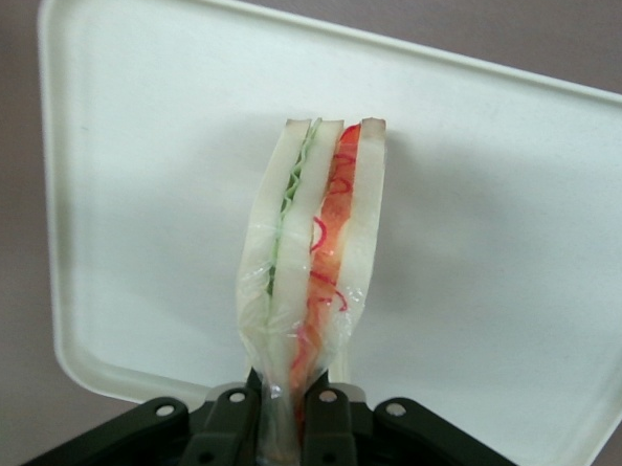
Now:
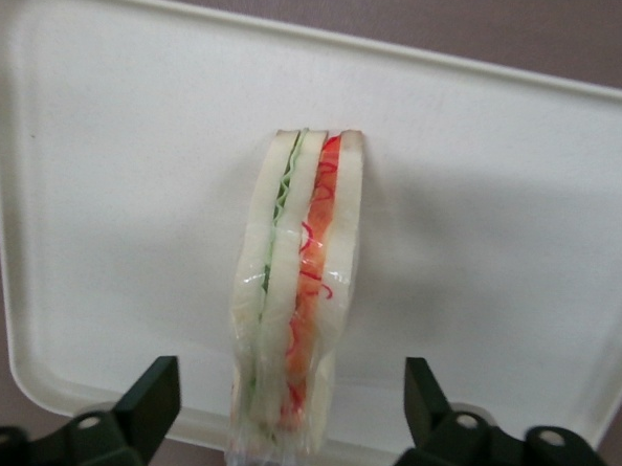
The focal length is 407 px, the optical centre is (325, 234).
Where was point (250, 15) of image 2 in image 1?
[314, 16]
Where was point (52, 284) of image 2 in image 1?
[99, 272]
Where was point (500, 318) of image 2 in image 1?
[532, 315]
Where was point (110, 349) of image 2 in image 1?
[153, 335]
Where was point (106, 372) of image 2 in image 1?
[148, 356]
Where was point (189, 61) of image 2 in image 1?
[248, 59]
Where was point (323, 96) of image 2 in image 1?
[380, 100]
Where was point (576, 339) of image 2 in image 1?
[602, 336]
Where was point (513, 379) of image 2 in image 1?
[540, 370]
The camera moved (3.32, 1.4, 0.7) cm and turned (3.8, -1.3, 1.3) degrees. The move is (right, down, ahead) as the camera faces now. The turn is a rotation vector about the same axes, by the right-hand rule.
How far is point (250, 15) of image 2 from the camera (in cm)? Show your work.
Same point in image 1: (314, 16)
Lens distortion: small
Without the rotation = (314, 16) rotated by (-3.8, 1.3, -1.3) degrees = (319, 50)
Shift in x = 319 − 250 = 69 px
Pixels from centre = 319 − 325 = -6 px
Depth = (focal length × move right − pixels from centre × move ahead) ÷ shift = (407 × 3.32 − (-6) × 0.7) ÷ 69 = (1351.24 − (-4.2)) ÷ 69 = 1355.44 ÷ 69 = 19.6 cm
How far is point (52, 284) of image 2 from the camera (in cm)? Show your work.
Same point in image 1: (99, 272)
Lens distortion: small
Without the rotation = (99, 272) rotated by (-3.8, 1.3, -1.3) degrees = (110, 304)
Shift in x = 110 − 52 = 58 px
Pixels from centre = 110 − 325 = -215 px
Depth = (focal length × move right − pixels from centre × move ahead) ÷ shift = (407 × 3.32 − (-215) × 0.7) ÷ 58 = (1351.24 − (-150.5)) ÷ 58 = 1501.74 ÷ 58 = 25.9 cm
